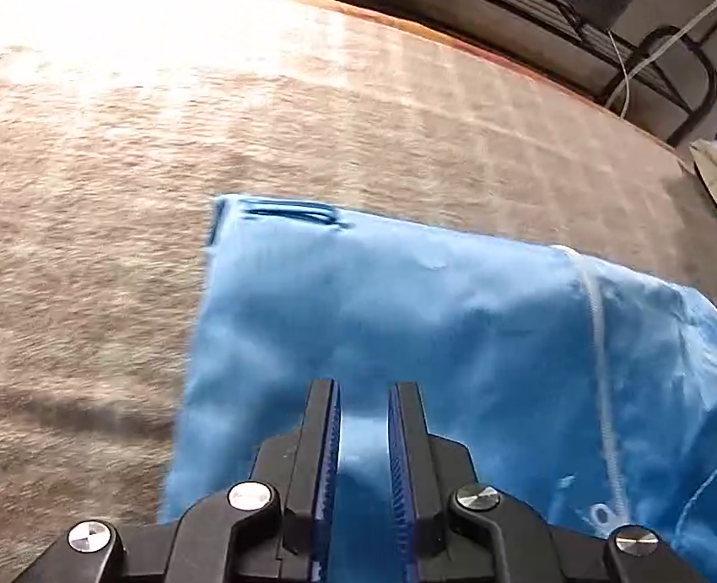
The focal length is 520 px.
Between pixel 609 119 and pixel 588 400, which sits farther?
pixel 609 119

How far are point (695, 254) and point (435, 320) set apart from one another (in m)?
0.35

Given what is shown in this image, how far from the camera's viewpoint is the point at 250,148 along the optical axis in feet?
0.86

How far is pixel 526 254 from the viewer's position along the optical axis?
0.739ft

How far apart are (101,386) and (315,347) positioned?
0.268 ft

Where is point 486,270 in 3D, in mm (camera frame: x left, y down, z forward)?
(-53, -9, 209)

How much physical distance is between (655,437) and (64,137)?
0.32 m

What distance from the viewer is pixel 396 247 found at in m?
0.20

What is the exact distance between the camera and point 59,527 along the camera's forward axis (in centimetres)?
13.9

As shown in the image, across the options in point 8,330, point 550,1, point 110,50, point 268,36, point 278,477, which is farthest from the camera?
point 550,1

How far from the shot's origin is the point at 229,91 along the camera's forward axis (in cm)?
28.1

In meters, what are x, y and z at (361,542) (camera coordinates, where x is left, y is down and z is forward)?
(-0.001, 0.078, 0.147)

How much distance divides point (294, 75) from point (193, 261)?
6.38 inches

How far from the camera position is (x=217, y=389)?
6.21 inches

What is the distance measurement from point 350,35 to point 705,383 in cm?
34.3

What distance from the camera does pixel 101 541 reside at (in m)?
0.07

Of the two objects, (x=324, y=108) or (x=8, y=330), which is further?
(x=324, y=108)

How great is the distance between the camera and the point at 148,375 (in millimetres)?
181

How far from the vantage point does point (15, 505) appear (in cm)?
13.6

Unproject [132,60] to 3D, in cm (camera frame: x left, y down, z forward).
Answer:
(13.8, -13.9, 26.9)

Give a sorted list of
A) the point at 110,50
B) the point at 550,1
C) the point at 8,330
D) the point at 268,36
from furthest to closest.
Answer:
the point at 550,1 → the point at 268,36 → the point at 110,50 → the point at 8,330

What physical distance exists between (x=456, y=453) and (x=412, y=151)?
0.24 metres
